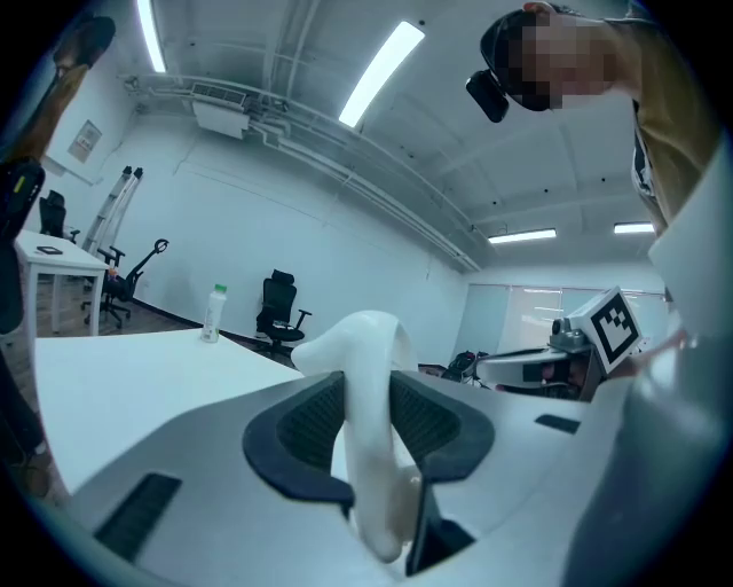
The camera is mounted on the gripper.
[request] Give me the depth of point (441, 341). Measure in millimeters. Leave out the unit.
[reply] 4205
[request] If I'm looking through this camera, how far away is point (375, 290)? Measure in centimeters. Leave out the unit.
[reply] 317.6
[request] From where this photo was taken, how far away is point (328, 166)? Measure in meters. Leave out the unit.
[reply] 2.188
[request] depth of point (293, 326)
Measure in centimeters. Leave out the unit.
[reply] 252.7
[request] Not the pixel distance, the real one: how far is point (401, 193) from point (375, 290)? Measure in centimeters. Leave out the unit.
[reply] 204.4
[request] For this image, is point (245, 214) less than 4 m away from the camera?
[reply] yes
